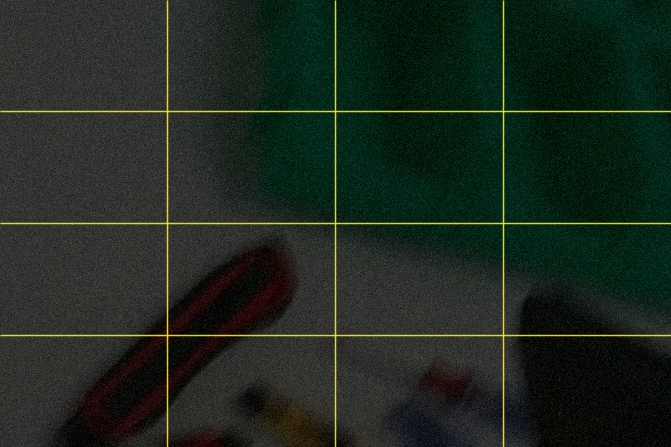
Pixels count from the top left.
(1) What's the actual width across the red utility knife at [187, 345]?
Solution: approx. 3.0 cm
